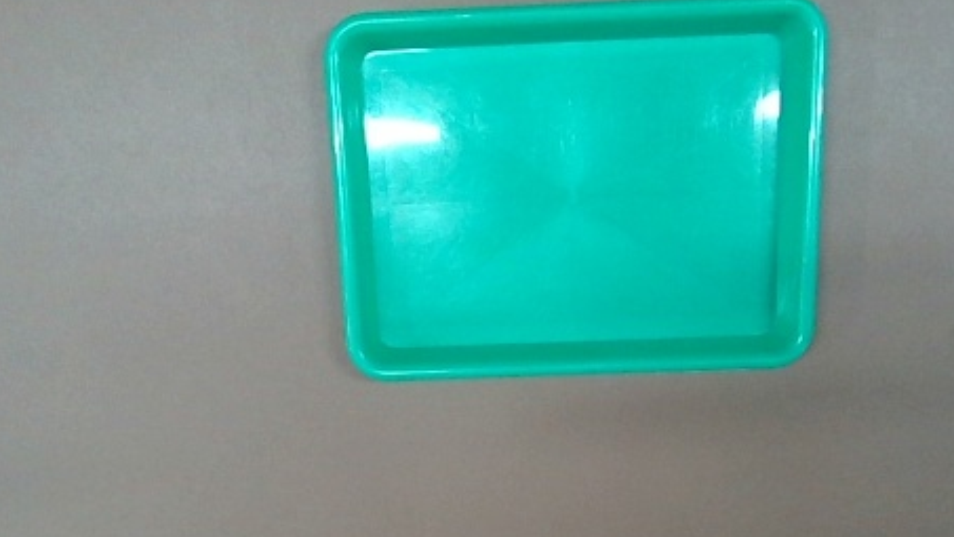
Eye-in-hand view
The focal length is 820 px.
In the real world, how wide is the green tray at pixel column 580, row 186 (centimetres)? Just about 33.8 cm.
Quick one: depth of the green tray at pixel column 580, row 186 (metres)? Estimated at 0.590 m.
